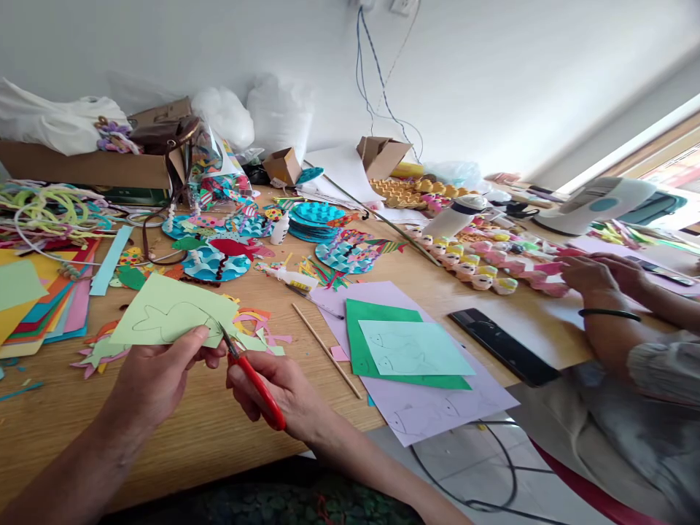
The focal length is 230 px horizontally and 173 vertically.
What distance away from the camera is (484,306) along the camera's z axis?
63.0cm

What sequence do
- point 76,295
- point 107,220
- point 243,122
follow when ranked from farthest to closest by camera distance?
point 243,122 > point 107,220 > point 76,295

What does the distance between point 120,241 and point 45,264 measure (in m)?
0.129

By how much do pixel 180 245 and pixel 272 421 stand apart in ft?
1.111

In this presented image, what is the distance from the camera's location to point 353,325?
0.424 meters

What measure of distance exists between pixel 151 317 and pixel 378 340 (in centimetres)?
35.6

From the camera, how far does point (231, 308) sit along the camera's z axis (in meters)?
0.190

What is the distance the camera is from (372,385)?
35.0 cm

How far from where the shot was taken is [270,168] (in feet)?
2.527

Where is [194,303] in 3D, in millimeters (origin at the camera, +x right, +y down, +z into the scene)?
(-132, 49, 169)

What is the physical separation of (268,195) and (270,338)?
663 mm

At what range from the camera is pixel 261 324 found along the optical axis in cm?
34.6

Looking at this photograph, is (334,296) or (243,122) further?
(243,122)

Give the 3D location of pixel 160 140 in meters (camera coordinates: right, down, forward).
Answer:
(-0.362, -0.327, 0.355)

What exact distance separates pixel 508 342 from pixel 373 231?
455 mm

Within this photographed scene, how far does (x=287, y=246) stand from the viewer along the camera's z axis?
0.552 metres

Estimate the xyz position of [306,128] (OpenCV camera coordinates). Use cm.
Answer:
(-16.4, -67.9, 87.1)

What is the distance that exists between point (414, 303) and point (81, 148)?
0.764m

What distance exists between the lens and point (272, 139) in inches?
32.79

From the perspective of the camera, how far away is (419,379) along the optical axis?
0.389 m

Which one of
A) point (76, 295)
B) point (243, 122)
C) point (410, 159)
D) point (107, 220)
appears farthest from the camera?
point (410, 159)

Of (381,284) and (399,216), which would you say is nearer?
(381,284)
